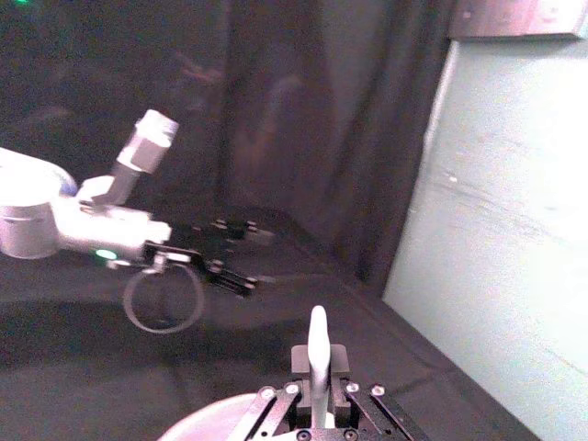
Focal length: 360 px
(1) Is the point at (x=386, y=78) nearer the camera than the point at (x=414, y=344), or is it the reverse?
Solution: The point at (x=414, y=344)
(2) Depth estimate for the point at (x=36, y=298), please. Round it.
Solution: ~46 cm
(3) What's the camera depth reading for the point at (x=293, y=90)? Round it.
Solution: ~85 cm
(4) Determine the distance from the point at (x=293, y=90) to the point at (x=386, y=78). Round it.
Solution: ~22 cm
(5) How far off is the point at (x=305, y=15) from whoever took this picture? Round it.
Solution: ~78 cm
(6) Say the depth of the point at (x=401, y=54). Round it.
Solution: ~83 cm
